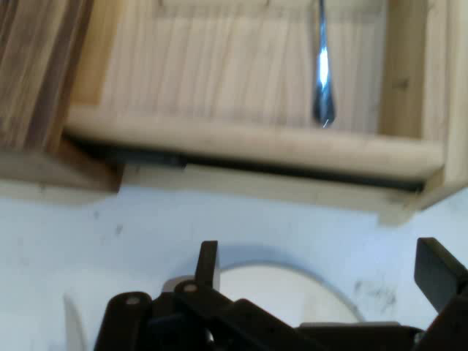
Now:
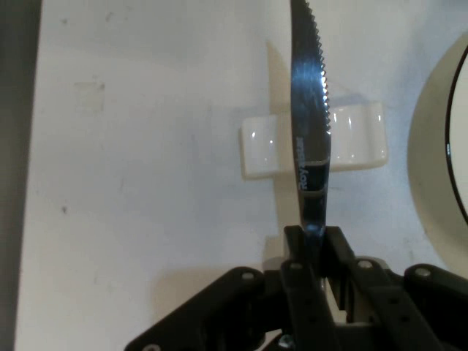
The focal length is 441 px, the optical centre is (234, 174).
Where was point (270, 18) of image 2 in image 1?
[69, 288]
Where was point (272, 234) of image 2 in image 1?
out of view
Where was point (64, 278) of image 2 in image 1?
out of view
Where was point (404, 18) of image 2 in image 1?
[149, 290]
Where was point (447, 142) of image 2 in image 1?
out of view
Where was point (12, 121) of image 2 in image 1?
out of view
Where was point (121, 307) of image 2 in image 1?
out of view
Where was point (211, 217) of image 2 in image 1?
out of view
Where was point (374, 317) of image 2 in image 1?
on the gripper
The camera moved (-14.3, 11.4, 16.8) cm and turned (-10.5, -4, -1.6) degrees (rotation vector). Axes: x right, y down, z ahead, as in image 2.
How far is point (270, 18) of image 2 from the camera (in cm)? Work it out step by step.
Match in image 1: (69, 288)
Lens distortion: small
Corrected for the turn = (69, 288) rotated by (10.5, 4, 1.6) degrees = (106, 199)
Shift in y = 199 − 18 = 181 px
Pixels from centre = 199 − 174 = 25 px
Depth = (focal length × move down − pixels from centre × move ahead) ÷ shift = (441 × 11.4 − 25 × 16.8) ÷ 181 = (5027.4 − 420) ÷ 181 = 4607.4 ÷ 181 = 25.5 cm
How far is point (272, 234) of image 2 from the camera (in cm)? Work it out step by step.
Match in image 1: out of view, so can't triangulate
Depth ≈ 24.9 cm
